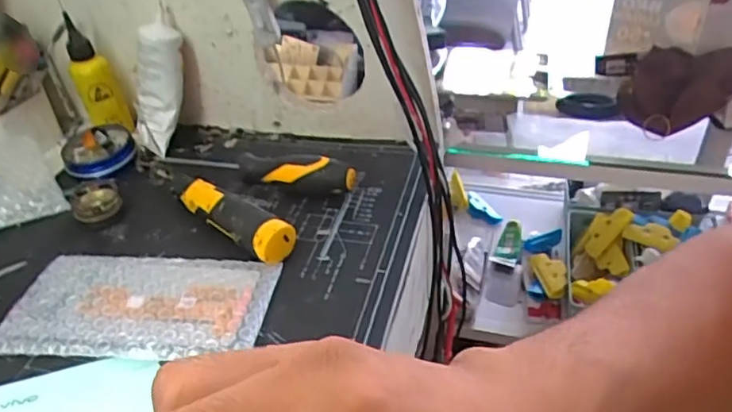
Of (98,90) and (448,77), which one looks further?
(448,77)

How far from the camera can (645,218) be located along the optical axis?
39.60 inches

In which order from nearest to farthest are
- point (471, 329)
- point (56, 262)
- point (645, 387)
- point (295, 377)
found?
point (295, 377) < point (645, 387) < point (56, 262) < point (471, 329)

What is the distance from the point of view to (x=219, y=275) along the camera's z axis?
407mm

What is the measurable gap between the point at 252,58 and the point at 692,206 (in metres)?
0.890

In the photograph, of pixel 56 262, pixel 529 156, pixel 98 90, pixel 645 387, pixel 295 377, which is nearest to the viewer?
pixel 295 377

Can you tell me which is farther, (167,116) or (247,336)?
(167,116)

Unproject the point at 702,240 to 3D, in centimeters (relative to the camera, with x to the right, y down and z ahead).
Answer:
(19.3, 2.0, 34.1)

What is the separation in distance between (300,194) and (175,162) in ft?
0.401

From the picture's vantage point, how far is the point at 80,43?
503mm

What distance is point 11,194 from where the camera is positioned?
1.522 feet

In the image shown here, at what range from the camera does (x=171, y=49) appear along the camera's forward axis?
0.490 meters

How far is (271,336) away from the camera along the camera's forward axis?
375 millimetres

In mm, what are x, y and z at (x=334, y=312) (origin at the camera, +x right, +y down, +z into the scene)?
(-21, 70, 388)

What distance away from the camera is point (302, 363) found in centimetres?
17.1

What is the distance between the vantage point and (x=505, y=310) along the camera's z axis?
997mm

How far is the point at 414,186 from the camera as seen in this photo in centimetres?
47.0

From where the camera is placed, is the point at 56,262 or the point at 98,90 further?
the point at 98,90

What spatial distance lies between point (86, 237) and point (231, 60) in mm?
192

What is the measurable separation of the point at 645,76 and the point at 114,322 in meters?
0.797

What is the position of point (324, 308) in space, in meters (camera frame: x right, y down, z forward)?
(-0.028, 0.068, 0.390)

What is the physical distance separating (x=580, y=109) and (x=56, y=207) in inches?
29.35

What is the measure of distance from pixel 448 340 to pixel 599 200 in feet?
2.001
